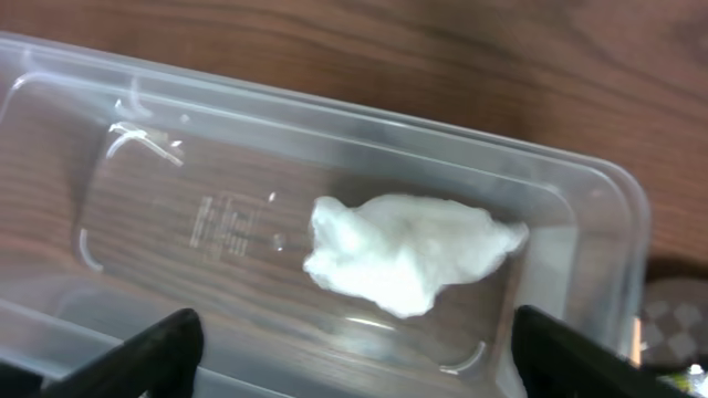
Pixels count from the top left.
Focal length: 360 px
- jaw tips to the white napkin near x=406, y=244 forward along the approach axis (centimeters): 9
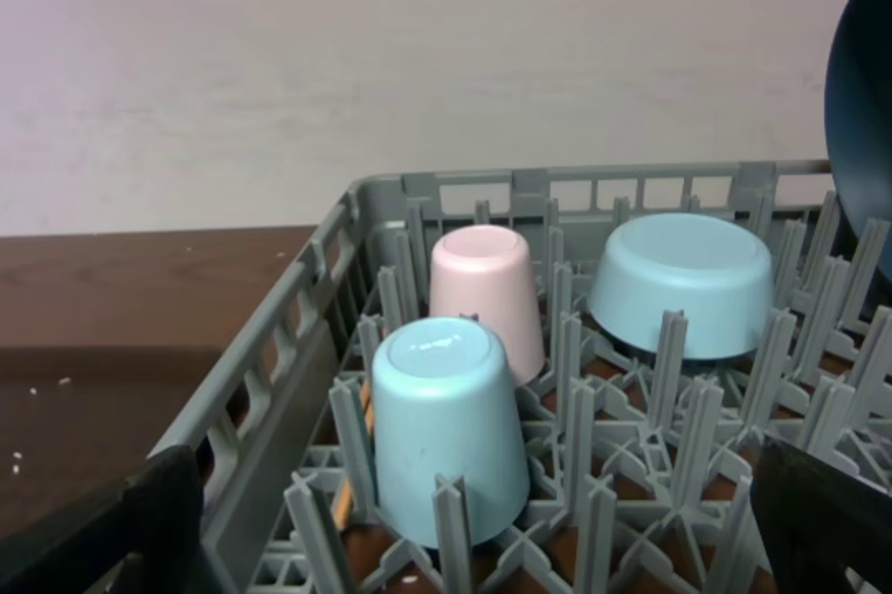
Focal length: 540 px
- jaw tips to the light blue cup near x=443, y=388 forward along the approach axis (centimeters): 10
